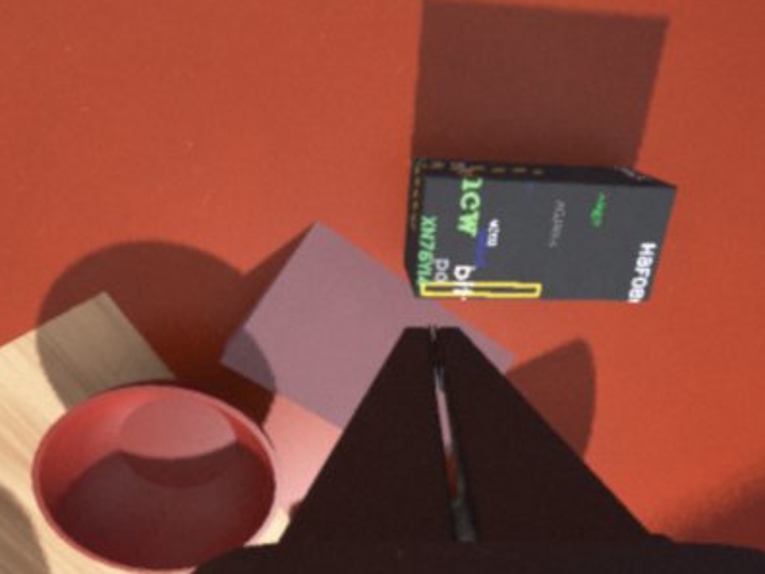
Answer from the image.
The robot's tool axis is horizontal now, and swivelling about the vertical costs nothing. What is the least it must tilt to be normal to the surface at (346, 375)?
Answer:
About 77°
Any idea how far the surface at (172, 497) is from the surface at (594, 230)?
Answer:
About 9.4 inches
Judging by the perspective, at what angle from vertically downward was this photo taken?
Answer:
About 23°
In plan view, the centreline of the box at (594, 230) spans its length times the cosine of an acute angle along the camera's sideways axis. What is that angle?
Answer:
About 3°
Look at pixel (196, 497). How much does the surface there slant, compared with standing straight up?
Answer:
About 55°
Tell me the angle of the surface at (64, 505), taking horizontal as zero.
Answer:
About 69°
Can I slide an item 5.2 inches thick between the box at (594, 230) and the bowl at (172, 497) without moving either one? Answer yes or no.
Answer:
No
